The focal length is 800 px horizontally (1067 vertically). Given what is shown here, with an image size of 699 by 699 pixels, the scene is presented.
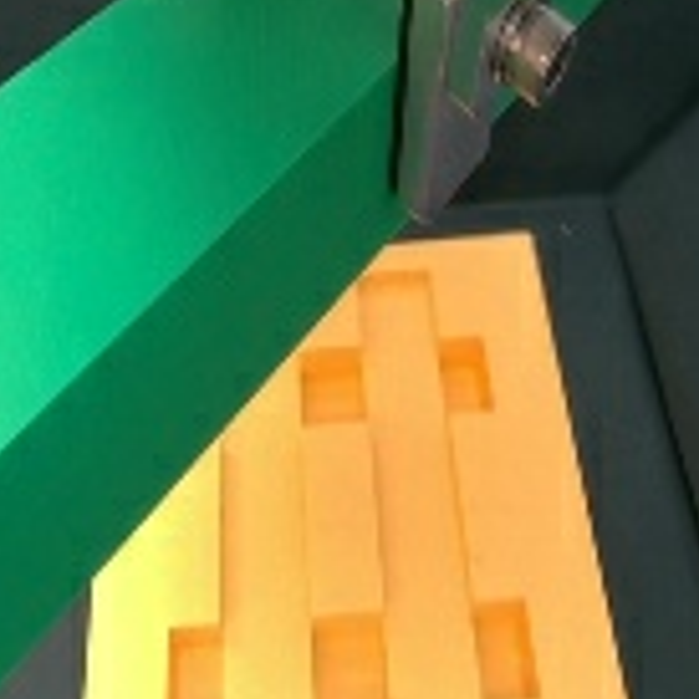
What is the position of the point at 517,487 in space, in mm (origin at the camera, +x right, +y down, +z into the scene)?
(79, 48, 387)

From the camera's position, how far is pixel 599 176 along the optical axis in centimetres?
51.5

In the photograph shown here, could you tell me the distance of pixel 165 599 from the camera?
0.362 m

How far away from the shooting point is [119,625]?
1.168ft

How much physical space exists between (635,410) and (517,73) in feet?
1.220

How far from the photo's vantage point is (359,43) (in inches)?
5.27

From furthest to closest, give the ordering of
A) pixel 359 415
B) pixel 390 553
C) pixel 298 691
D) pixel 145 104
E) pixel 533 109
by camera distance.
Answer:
pixel 533 109
pixel 359 415
pixel 390 553
pixel 298 691
pixel 145 104

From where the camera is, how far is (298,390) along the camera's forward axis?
41.4 centimetres

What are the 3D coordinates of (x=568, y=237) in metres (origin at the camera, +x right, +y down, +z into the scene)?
(0.139, -0.055, 0.513)

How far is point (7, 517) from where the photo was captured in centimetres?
10.3

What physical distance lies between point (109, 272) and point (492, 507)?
11.73 inches

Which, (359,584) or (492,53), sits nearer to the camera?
(492,53)

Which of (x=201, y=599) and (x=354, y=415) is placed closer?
(x=201, y=599)

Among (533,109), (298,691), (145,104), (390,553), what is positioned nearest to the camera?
(145,104)

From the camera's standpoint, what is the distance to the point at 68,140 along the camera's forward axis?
0.391 ft

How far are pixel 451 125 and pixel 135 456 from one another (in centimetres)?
6.7

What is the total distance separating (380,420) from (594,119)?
0.203m

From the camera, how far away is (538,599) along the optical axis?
1.203 feet

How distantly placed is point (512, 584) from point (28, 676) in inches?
9.37

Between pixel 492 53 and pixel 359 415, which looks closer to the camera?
pixel 492 53

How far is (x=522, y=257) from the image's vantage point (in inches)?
17.26

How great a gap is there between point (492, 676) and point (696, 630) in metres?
0.122

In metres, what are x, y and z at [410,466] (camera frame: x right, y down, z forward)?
(0.030, 0.042, 0.399)
